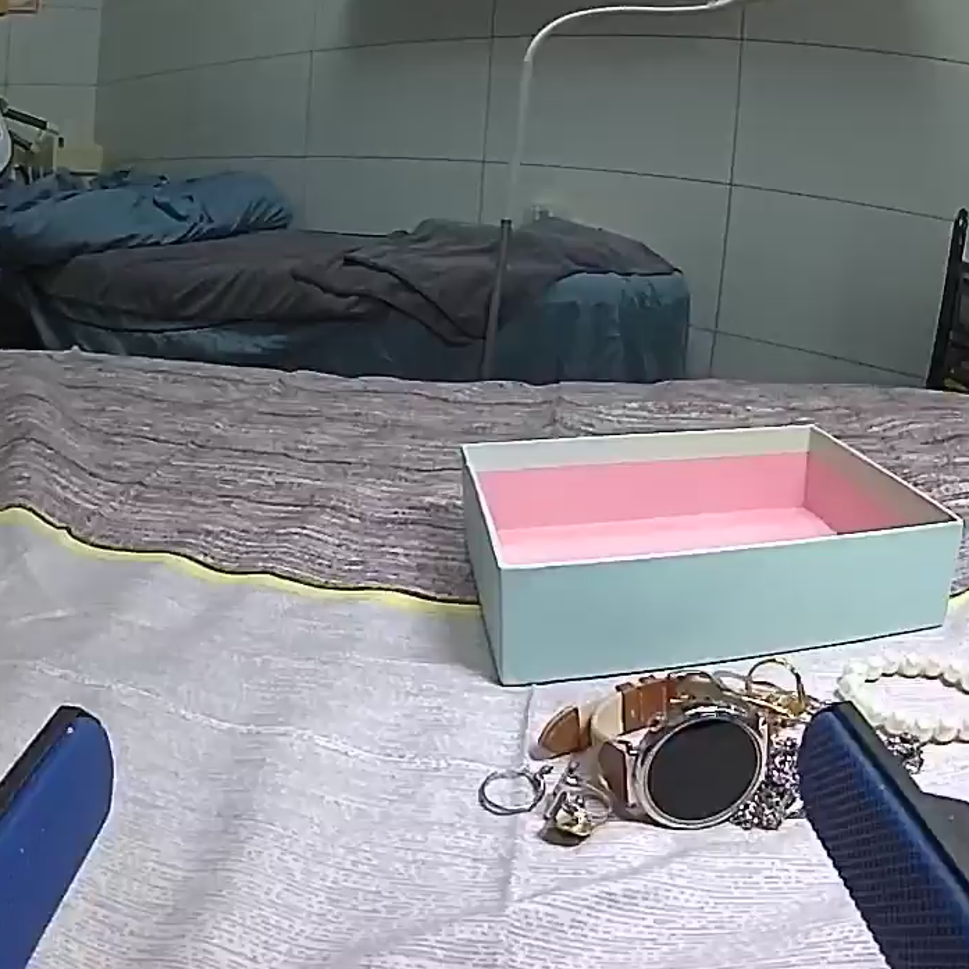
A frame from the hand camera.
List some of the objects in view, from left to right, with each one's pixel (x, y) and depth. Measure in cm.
silver ring: [577, 809]; 23.6 cm
light blue box: [626, 613]; 30.4 cm

